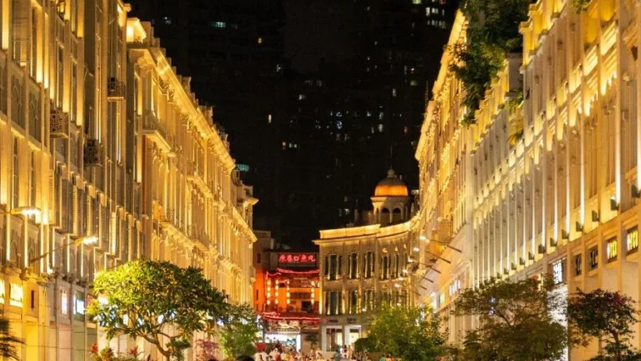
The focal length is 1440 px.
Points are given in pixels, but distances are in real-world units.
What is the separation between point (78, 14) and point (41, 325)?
14523mm

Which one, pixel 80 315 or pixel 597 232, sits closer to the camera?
pixel 597 232

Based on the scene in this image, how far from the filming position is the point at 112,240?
65.7 m

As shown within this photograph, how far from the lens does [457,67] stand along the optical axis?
75645mm

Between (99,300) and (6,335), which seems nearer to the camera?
(6,335)

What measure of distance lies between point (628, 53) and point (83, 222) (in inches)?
1128

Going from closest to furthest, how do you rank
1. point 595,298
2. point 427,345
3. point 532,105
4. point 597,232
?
point 595,298 < point 597,232 < point 532,105 < point 427,345

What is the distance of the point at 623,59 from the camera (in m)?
35.7

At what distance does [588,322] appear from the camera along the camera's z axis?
30.8 metres

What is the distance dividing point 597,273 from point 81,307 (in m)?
25.9

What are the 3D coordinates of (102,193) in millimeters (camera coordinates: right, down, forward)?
(-9447, 551, 62443)

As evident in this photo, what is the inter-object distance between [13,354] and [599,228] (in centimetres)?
1569

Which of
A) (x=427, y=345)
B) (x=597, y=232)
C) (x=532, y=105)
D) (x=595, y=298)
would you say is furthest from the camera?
(x=427, y=345)

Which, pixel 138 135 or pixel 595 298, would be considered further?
pixel 138 135

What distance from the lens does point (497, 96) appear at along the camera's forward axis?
6669 centimetres

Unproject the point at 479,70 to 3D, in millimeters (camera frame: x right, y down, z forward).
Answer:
(7992, -5541, 72514)

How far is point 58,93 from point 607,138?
74.7 ft

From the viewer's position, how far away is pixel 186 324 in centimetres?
5357

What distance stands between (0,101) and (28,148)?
4114mm

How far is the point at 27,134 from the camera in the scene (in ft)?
155

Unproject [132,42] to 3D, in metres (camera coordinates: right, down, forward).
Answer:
(-9.56, -6.99, 73.54)

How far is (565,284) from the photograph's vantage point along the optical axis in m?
42.9

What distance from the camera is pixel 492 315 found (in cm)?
4526
